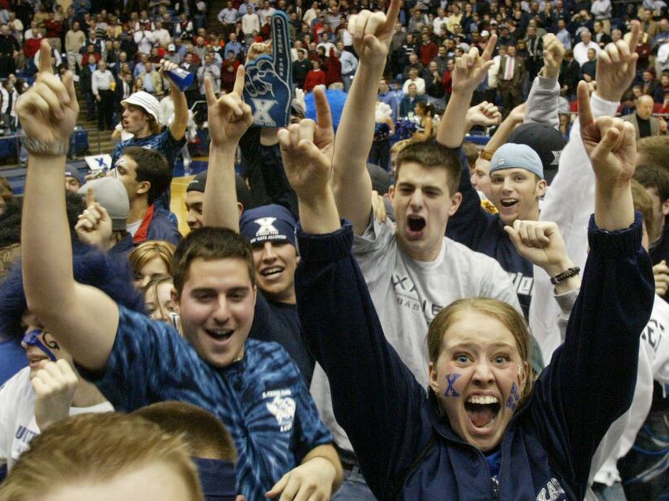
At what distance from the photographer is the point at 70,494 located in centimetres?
144

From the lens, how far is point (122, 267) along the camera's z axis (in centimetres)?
264

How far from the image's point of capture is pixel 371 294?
3.29 m

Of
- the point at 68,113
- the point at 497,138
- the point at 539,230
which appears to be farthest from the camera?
the point at 497,138

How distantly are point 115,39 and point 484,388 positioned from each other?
20901mm

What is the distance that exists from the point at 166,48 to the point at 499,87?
8607 millimetres

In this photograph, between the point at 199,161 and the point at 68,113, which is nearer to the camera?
the point at 68,113

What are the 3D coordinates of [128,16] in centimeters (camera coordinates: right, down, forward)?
(-555, -629, 2479)

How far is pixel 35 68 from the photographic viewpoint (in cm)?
2133

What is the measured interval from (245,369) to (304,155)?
682mm

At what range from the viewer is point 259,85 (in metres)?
3.64

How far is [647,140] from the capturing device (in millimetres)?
4915

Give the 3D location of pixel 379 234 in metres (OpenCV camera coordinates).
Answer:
(0.16, -0.06, 3.22)

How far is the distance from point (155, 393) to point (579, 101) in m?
1.49

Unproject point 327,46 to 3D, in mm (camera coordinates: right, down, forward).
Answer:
(-155, -4505, 20283)

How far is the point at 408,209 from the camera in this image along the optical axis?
3355 millimetres

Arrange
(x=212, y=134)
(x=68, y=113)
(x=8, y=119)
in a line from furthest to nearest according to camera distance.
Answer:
(x=8, y=119)
(x=212, y=134)
(x=68, y=113)

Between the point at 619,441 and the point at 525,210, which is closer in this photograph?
the point at 619,441

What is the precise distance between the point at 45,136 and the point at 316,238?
0.68 m

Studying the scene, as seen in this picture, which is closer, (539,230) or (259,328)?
(539,230)

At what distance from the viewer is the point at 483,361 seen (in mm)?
2353

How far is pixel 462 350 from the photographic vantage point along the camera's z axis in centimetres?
239

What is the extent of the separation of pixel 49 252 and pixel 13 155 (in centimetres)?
1421
